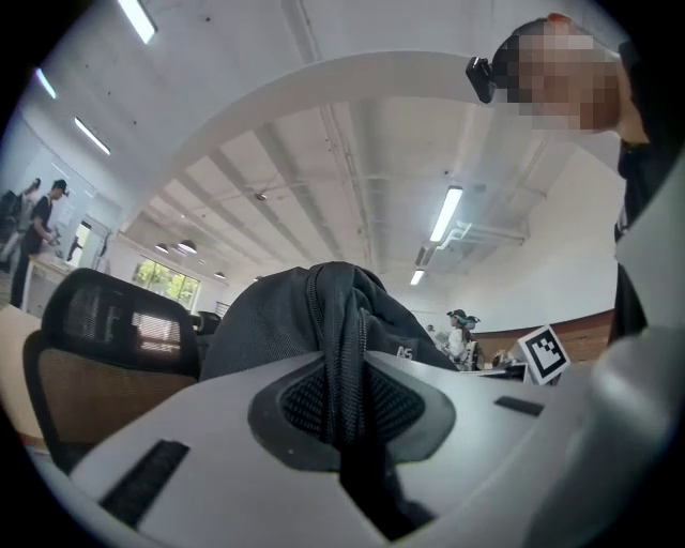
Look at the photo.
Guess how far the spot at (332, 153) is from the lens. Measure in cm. around 198.2 cm
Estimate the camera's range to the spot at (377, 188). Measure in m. around 2.589 m
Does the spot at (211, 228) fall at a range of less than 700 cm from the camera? yes
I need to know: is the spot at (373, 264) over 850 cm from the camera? no
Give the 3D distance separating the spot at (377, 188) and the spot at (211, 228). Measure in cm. around 567.1 cm
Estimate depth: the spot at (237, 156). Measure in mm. around 2432 mm
